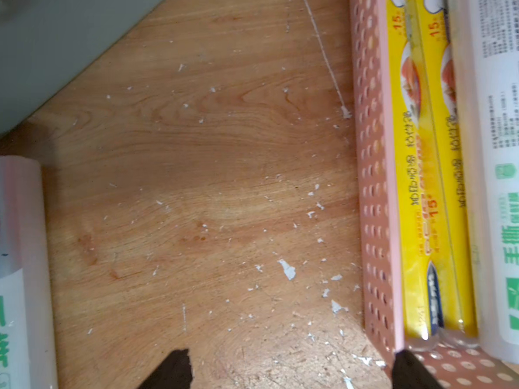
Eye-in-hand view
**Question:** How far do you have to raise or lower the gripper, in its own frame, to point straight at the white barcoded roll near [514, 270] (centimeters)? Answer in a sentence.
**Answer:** The gripper should go 3.7 cm down.

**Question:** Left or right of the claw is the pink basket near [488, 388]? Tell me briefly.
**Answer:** Should be right.

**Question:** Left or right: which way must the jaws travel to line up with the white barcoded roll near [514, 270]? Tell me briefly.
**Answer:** Easy: right.

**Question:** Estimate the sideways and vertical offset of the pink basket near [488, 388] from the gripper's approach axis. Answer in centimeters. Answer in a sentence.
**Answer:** It's 13.0 cm right and 10.0 cm down in the gripper's frame.

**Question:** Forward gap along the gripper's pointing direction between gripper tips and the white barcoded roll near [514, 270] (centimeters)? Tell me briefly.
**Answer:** 8.7 cm along the approach axis.

